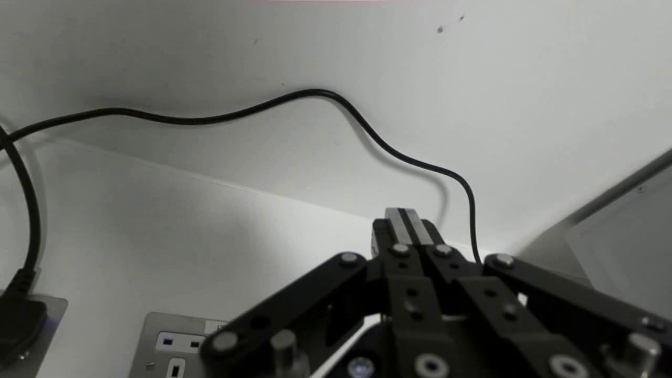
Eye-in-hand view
Please report the distance between the lens and the spot at (84, 129). I need it in inches. Just the number. -> 14
I'd like the distance from the camera to the spot at (478, 109). I need it in inches. Just the number. -> 15
Camera distance of the spot at (46, 133)? I need it in inches. Just the number. -> 14
Can you tell how far the spot at (349, 230) is from the camera? I need it in inches. Just the number. -> 19
The spot at (233, 197) closer than 30 inches to the lens? -> yes
Along the viewing direction, how far away is the spot at (629, 164)? I need it in inches. Just the number. -> 18
From where this photo was taken, how far away is the spot at (322, 273)? I need it in inches. Just the number. -> 4
